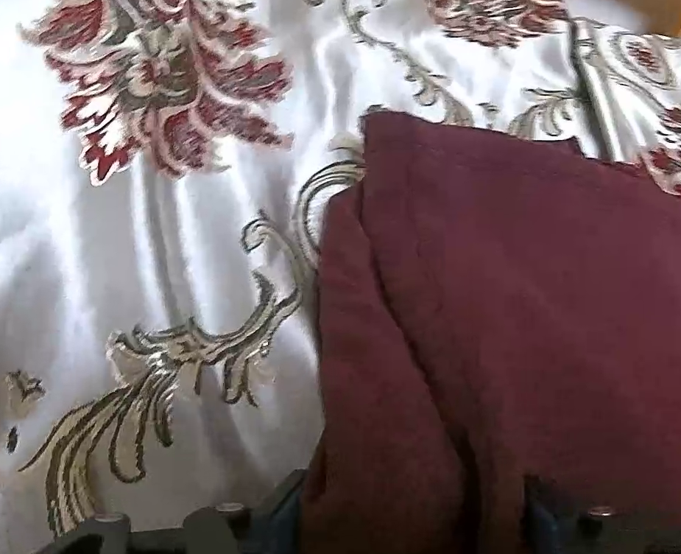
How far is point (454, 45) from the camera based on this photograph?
360mm

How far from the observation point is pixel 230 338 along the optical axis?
181mm

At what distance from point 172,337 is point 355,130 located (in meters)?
0.153

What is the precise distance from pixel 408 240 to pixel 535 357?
0.065 m

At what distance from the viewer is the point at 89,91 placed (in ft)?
0.619

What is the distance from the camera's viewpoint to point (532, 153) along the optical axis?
0.237 meters

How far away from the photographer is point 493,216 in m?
0.212

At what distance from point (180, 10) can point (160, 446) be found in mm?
206

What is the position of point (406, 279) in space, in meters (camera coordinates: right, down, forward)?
(0.023, 0.001, 0.188)

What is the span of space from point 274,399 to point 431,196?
103 millimetres

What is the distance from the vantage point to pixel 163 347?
168mm

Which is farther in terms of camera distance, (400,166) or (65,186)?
(400,166)

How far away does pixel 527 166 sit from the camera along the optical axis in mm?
231

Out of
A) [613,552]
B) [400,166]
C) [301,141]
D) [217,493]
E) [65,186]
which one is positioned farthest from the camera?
[301,141]

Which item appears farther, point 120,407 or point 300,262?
point 300,262

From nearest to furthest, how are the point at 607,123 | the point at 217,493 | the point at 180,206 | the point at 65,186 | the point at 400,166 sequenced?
the point at 217,493, the point at 65,186, the point at 180,206, the point at 400,166, the point at 607,123

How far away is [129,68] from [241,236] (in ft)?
0.270

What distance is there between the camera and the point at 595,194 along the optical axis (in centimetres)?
22.9

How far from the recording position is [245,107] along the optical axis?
256mm

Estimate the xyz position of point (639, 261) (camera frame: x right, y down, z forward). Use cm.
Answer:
(12.5, -1.0, 20.8)

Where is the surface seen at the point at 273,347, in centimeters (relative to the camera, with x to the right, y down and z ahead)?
(-2.3, 2.3, 18.5)

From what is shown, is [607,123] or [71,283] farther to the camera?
[607,123]

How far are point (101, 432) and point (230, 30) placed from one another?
20.8cm
